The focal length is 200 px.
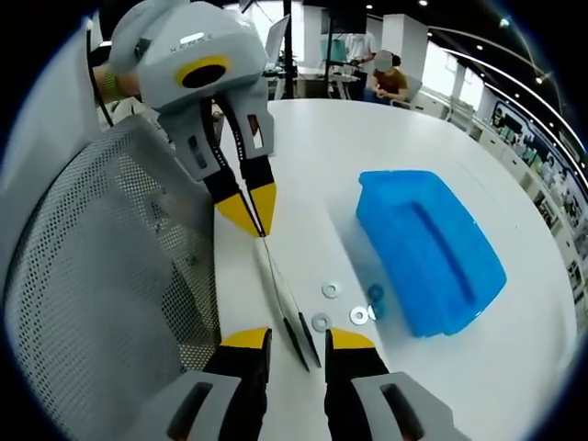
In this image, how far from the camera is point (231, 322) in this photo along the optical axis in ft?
0.470

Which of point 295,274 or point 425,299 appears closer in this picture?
point 425,299

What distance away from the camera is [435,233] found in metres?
0.198

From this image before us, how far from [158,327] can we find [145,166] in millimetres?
160

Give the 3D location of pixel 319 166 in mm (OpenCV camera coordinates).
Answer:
(34, -103, 278)

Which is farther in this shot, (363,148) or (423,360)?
(363,148)

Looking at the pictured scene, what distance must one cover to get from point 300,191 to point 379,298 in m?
0.156

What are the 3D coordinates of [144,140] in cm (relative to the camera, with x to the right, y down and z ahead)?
(-16.4, -10.3, 14.3)

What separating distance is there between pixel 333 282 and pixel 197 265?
0.139 metres

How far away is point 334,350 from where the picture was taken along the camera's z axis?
0.073 metres

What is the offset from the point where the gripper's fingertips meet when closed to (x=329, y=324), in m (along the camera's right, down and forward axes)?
(0.022, 0.011, 0.019)

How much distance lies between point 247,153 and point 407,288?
0.544 feet

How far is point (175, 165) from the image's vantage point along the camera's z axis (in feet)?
0.611

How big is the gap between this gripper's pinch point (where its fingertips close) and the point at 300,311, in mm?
26

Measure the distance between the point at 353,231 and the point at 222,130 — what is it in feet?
1.237

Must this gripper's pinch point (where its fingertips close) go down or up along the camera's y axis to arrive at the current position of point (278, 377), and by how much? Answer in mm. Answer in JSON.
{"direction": "down", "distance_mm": 46}

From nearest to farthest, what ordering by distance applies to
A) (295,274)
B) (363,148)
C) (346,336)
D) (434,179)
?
(346,336)
(295,274)
(434,179)
(363,148)

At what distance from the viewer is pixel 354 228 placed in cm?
20.7

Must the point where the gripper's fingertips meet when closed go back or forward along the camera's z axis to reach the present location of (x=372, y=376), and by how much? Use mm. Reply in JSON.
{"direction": "back", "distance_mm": 73}

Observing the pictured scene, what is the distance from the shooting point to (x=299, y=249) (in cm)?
18.9

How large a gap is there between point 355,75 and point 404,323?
2518 millimetres

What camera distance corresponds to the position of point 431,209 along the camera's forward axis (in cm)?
20.7

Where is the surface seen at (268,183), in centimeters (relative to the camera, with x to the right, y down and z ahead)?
(-2.1, -4.0, 14.4)

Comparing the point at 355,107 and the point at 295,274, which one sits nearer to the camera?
the point at 295,274

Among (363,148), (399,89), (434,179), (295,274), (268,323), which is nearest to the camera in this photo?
(268,323)

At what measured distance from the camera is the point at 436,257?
7.07 inches

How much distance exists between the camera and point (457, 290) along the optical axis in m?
0.153
